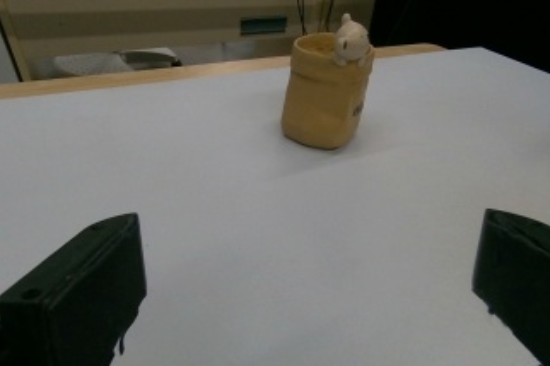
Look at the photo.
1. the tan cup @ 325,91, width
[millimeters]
Roughly 62 millimeters.
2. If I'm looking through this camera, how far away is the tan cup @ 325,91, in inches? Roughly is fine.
Roughly 12 inches.
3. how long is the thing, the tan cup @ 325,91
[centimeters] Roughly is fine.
Roughly 9 centimeters.
